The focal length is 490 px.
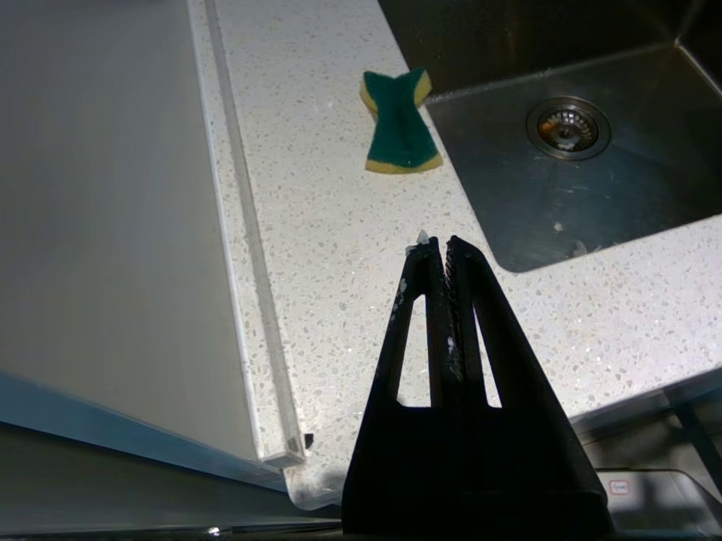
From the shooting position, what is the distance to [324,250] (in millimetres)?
350

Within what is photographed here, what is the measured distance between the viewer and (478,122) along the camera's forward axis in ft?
2.222

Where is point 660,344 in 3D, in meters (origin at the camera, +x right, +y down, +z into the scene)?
(0.186, 0.046, 0.290)

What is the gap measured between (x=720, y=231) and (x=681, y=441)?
0.855 m

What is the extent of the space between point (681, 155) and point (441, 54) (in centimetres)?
34.4

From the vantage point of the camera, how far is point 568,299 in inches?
12.04

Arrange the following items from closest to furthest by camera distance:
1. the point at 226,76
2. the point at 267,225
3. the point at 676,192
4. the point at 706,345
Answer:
the point at 706,345, the point at 267,225, the point at 226,76, the point at 676,192

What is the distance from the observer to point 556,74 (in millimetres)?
700

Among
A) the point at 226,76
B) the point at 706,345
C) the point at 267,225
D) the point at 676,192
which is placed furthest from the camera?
the point at 676,192

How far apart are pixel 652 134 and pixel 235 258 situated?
59.9cm

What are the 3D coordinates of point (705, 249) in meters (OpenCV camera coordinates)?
(0.237, -0.014, 0.320)

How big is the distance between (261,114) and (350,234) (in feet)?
0.471

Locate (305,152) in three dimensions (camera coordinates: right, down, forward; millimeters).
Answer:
(-44, -92, 394)

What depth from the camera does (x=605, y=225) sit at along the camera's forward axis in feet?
1.896

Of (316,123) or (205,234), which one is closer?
(205,234)

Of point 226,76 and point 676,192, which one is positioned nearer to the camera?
point 226,76

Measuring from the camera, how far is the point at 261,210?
371 mm

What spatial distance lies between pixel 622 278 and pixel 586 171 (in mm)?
358

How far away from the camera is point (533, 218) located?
0.593 metres

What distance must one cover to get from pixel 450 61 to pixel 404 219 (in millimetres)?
398

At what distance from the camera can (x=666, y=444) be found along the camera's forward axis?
96.7cm

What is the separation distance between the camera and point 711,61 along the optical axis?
655mm
